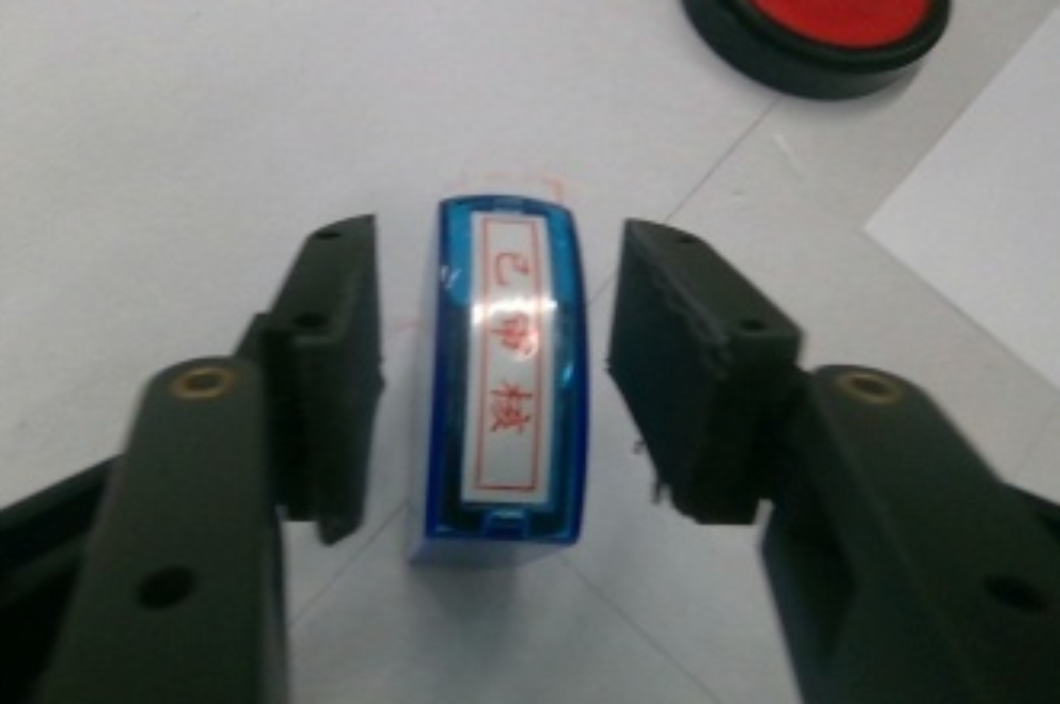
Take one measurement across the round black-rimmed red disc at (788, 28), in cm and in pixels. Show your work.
Physical size ~ 5.9 cm
Opposite edges: (699, 28), (943, 28)
Size in the image = 943 - 699 = 244 px
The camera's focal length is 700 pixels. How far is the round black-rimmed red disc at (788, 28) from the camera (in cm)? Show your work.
Distance from the camera = focal length * physical size / size in the image = 700 * 5.9 / 244 = 16.9 cm
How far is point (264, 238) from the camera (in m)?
0.149
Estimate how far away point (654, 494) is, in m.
0.138
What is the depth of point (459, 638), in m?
0.127
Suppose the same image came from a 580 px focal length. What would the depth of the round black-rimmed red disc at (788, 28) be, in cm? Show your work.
Distance from the camera = focal length * physical size / size in the image = 580 * 5.9 / 244 = 14.0 cm
